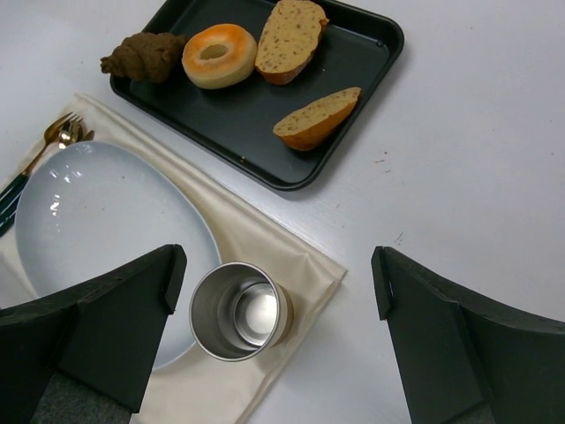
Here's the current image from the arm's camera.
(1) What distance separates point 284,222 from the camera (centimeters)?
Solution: 37.4 centimeters or so.
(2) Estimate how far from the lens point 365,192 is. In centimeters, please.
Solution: Point 365,192 sits about 36.3 centimeters away.
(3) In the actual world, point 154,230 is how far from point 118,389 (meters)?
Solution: About 0.320 meters.
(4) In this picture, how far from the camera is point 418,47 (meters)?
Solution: It's roughly 0.399 meters from the lens.
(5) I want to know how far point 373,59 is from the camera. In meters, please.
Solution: That's 0.407 meters.
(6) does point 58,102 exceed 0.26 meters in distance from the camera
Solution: yes
